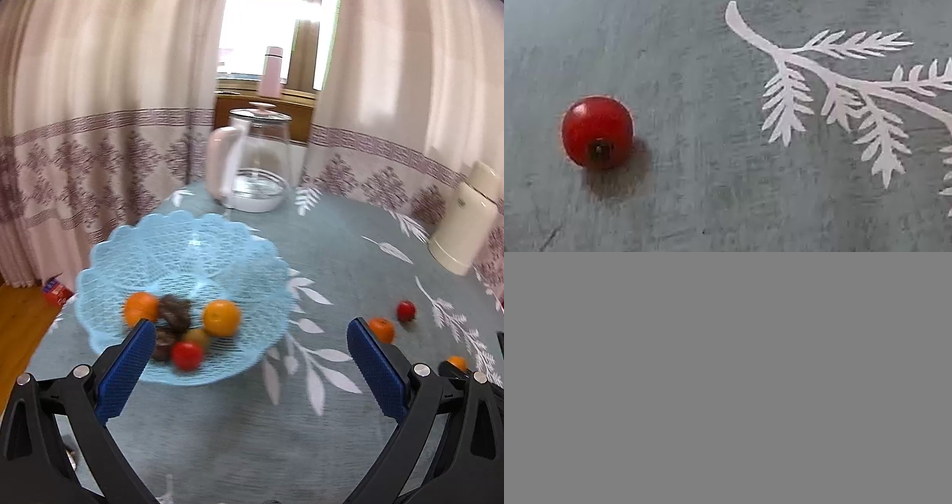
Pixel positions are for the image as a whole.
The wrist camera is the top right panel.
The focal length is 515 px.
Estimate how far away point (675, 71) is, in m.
0.233
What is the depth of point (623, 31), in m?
0.276
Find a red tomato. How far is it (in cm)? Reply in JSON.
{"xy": [596, 132], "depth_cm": 19.2}
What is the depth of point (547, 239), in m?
0.188
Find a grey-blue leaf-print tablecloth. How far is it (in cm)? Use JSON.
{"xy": [853, 225], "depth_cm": 15.0}
